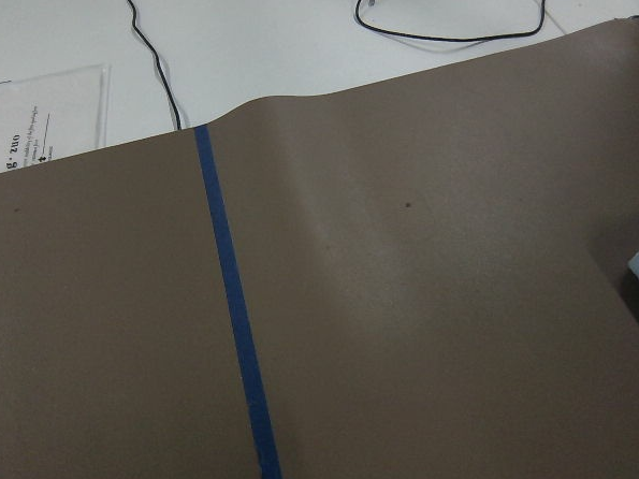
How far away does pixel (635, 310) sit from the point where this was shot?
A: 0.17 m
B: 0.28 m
B: 0.28 m
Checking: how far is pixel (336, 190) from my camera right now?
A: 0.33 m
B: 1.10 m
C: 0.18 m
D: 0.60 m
A: 0.33 m
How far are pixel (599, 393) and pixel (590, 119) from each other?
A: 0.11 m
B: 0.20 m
B: 0.20 m
